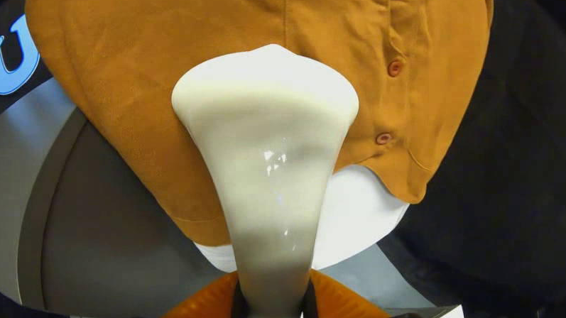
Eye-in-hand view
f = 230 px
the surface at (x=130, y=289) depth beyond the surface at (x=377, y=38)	0.9 inches
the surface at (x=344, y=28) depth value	4.9 inches
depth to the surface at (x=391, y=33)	5.3 inches
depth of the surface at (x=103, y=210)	5.0 inches
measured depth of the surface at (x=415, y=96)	6.8 inches
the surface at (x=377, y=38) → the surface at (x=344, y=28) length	1.1 inches
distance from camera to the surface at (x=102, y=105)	4.0 inches
